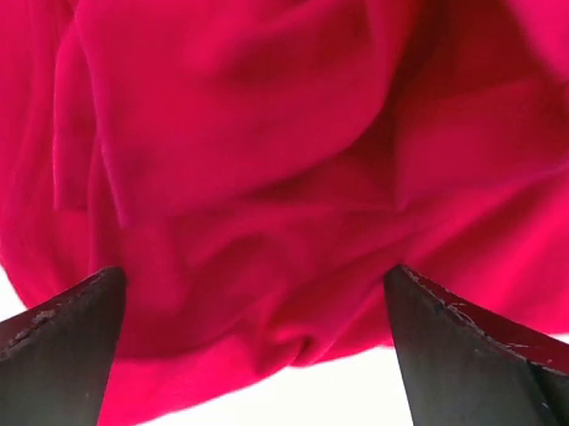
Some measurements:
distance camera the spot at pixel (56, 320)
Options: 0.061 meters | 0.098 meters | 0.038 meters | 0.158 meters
0.098 meters
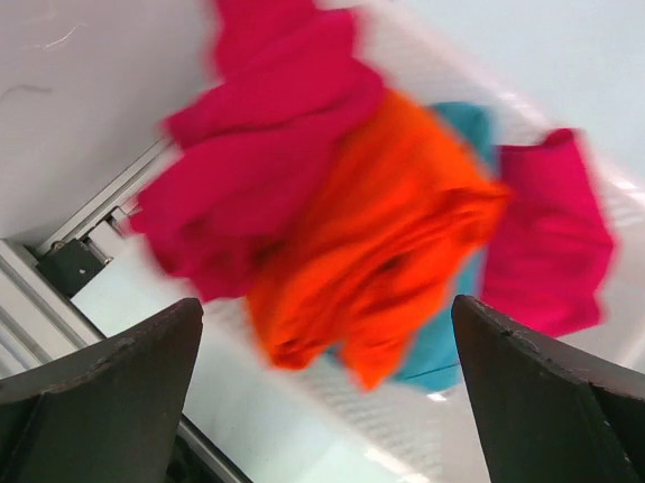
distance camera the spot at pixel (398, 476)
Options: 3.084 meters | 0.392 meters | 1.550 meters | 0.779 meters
0.392 meters
